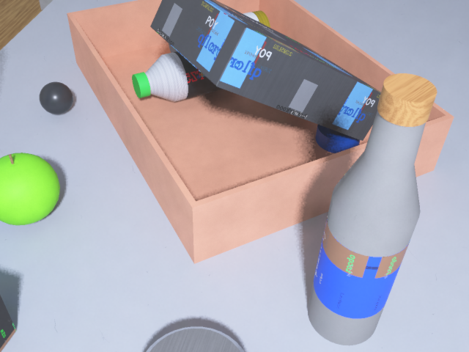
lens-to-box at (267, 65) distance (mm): 472
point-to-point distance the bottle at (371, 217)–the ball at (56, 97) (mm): 436
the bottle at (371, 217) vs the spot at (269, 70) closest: bottle at (371, 217)
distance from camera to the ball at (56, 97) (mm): 631
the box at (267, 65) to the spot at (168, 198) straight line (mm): 155
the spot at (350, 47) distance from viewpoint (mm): 660
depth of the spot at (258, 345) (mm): 434
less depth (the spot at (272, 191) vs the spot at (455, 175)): spot at (272, 191)
